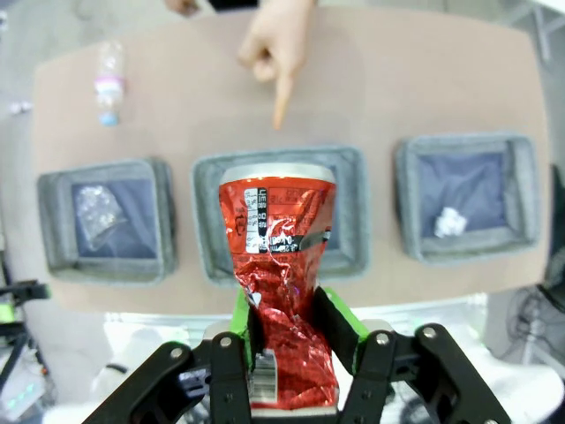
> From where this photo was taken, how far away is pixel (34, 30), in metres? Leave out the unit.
1.372
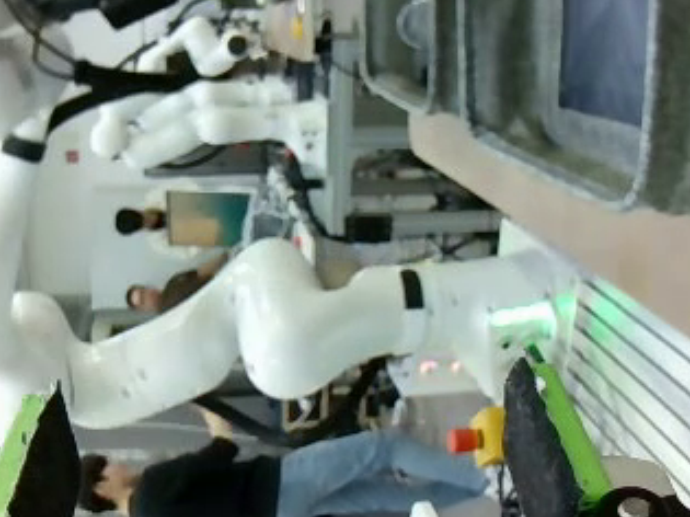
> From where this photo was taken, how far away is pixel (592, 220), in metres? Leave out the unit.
0.620
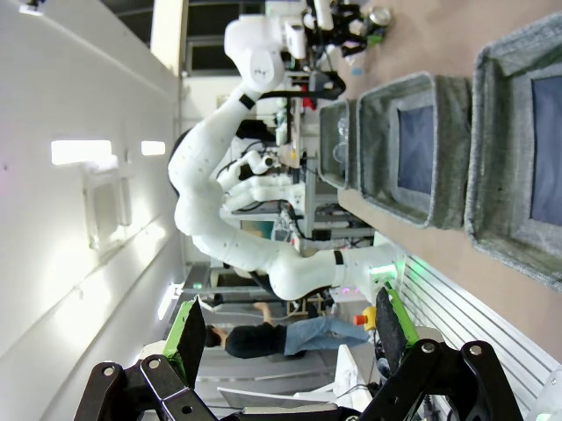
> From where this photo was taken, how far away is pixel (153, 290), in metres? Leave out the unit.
3.992
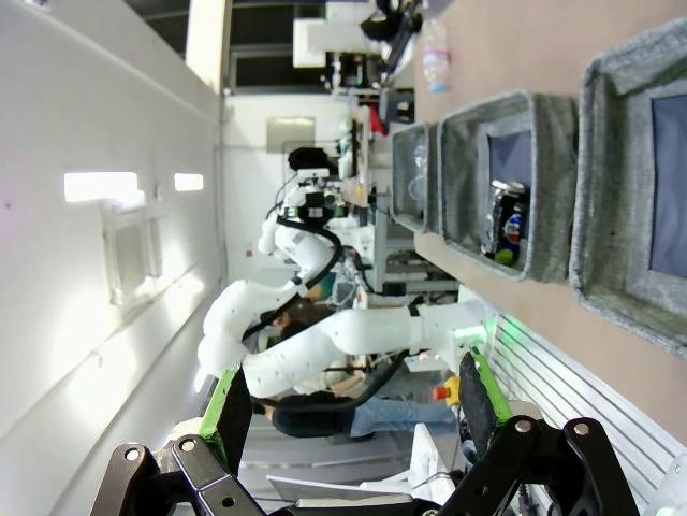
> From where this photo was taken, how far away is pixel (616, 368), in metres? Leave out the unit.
0.333
